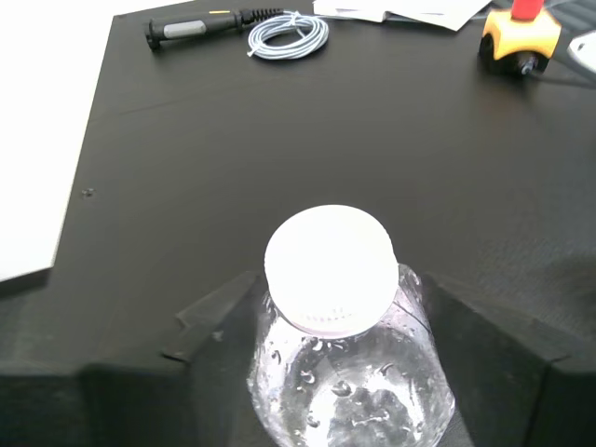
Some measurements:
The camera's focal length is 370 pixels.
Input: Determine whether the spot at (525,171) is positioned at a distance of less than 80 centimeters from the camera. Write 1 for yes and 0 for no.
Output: 1
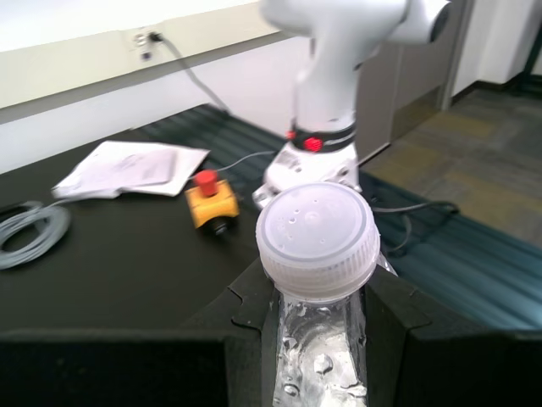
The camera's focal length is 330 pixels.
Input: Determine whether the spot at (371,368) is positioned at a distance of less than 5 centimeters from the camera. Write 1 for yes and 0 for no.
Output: 0
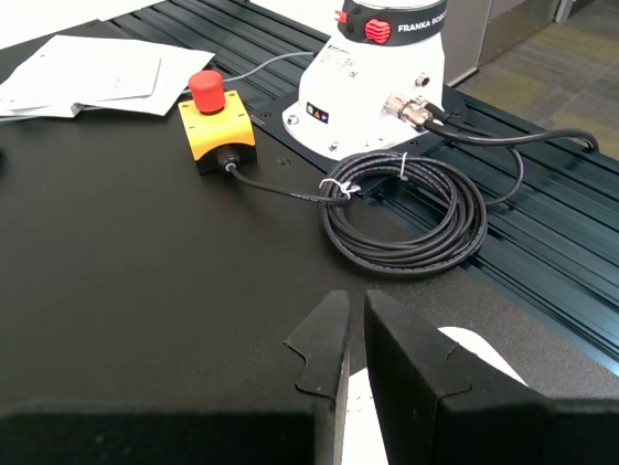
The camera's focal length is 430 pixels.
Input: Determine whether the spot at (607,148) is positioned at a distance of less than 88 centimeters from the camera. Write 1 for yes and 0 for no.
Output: 0
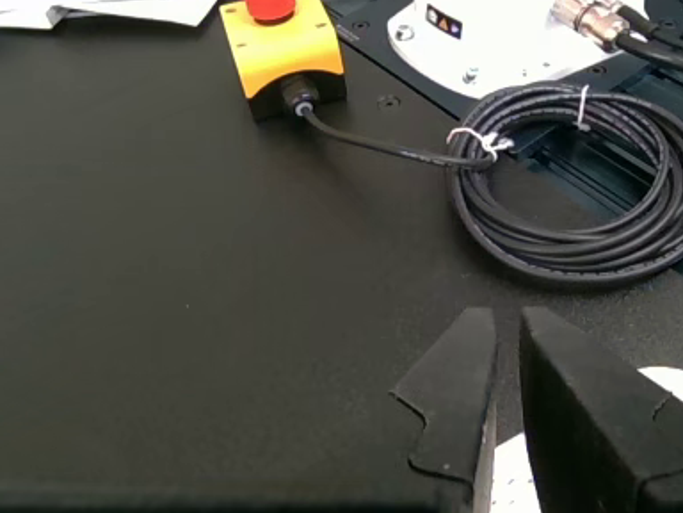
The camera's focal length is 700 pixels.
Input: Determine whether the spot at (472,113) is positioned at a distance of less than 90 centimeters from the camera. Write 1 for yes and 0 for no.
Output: 1
